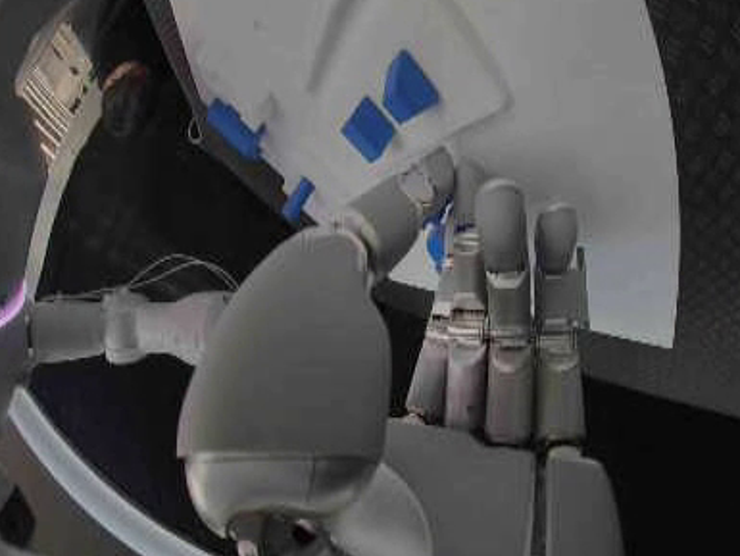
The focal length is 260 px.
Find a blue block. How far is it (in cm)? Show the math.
Location: (410, 93)
Endpoints: (388, 68), (419, 110)
Size in pixels = sqrt((419 - 388)^2 + (110 - 68)^2) = 52 px
Real size: about 1.7 cm
Distance = focal length * real size / size in pixels = 260 * 1.7 / 52 = 8.5 cm
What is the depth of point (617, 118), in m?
0.06
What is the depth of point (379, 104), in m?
0.12
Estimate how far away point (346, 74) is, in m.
0.12
